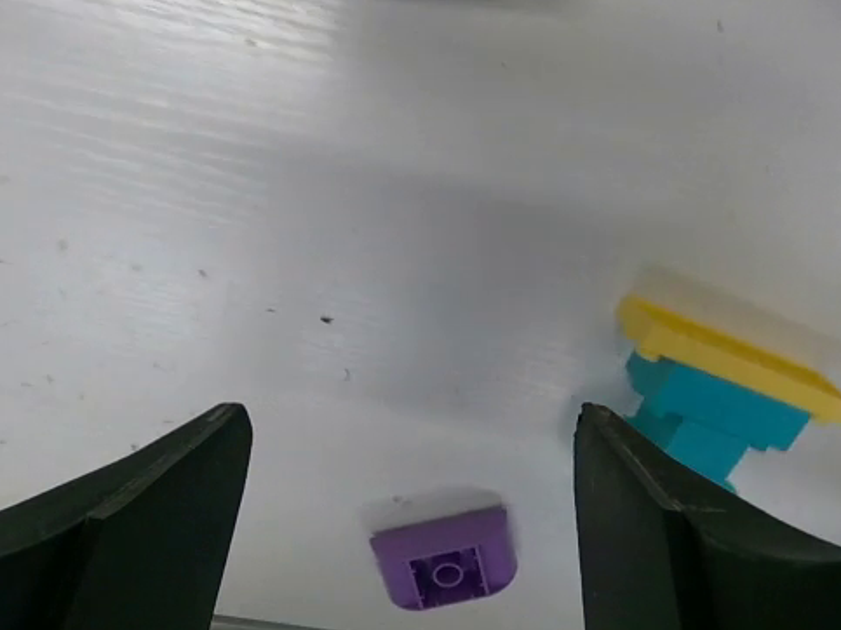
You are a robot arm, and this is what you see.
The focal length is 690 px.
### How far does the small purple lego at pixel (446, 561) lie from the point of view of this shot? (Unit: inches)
~11.7 in.

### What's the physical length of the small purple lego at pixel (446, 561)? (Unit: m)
~0.059 m.

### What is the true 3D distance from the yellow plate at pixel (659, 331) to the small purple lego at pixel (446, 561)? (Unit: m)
~0.133 m.

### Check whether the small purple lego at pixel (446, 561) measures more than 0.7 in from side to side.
Yep.

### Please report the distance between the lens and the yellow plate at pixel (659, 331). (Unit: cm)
~24.9 cm.

